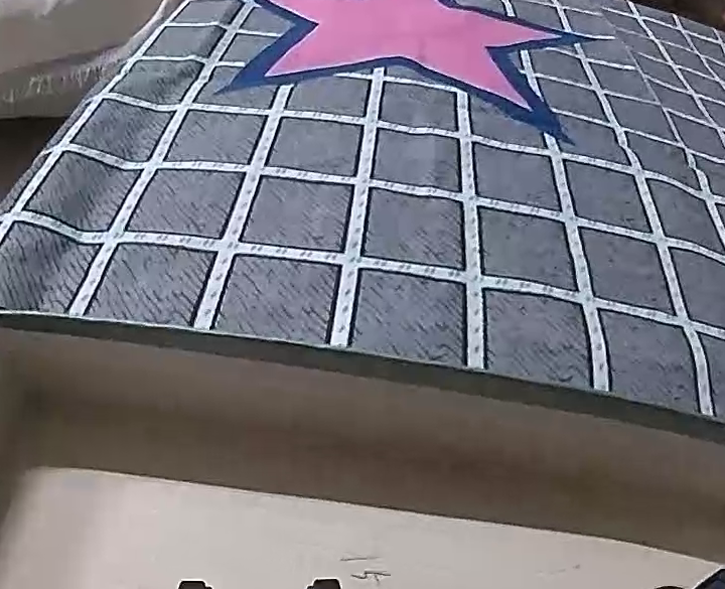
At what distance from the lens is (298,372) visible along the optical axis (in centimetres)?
12.8

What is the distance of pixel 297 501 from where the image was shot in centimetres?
13.4

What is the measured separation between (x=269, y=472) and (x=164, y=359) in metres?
0.04

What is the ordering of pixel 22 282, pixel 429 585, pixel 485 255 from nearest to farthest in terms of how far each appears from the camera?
pixel 429 585
pixel 22 282
pixel 485 255

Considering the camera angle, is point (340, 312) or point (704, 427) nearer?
point (704, 427)

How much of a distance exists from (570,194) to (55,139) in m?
0.20

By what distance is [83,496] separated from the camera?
5.04 inches

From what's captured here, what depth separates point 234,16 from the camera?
319 millimetres

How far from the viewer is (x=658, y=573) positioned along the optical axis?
0.429ft

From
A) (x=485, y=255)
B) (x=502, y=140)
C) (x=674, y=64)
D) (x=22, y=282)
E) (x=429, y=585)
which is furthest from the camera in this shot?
(x=674, y=64)

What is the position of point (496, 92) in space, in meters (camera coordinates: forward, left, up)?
(0.287, -0.066, 0.100)

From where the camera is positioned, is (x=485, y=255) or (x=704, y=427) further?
(x=485, y=255)

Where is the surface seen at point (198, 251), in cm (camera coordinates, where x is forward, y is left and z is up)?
(19.0, 5.0, 1.5)

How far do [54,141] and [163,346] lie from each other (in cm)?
14.5

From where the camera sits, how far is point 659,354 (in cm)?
18.3

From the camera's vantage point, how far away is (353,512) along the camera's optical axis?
0.13 meters

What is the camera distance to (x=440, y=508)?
0.14 meters

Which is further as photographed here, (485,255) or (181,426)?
(485,255)

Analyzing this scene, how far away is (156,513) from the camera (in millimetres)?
128

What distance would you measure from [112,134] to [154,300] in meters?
0.10

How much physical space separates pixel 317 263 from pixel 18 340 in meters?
0.09

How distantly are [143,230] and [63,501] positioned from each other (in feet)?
0.32

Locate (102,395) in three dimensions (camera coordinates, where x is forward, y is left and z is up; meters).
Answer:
(0.133, 0.060, -0.022)
